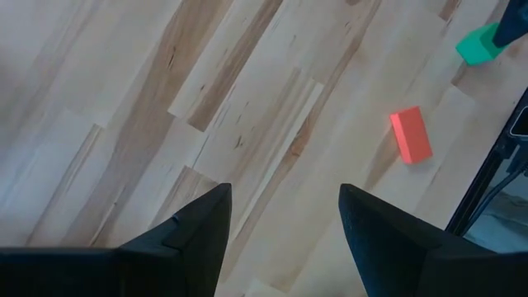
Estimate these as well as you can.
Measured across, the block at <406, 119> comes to three centimetres.
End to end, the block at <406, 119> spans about six centimetres.
